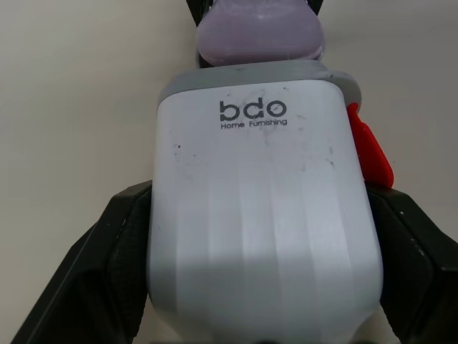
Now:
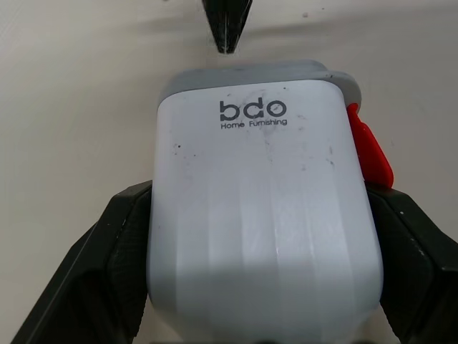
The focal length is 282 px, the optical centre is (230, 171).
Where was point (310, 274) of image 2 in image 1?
moved
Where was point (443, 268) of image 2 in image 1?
on the gripper
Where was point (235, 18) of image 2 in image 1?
out of view
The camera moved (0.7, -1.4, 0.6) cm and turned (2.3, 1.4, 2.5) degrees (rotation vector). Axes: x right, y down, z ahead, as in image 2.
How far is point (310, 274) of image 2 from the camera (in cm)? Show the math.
Same point in image 1: it moved, so can't triangulate
Estimated depth ≈ 6.2 cm
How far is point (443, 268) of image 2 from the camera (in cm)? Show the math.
Same point in image 1: it moves with the camera, so can't triangulate
Estimated depth ≈ 5.5 cm
